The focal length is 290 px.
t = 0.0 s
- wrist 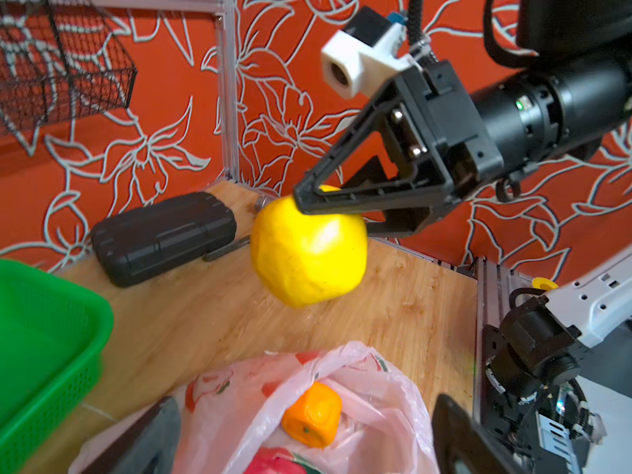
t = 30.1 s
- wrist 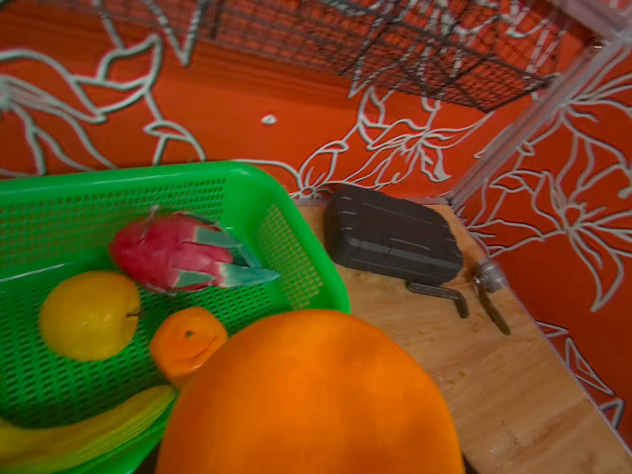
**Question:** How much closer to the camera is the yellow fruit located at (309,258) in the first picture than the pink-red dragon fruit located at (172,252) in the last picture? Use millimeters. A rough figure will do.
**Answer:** 130 mm

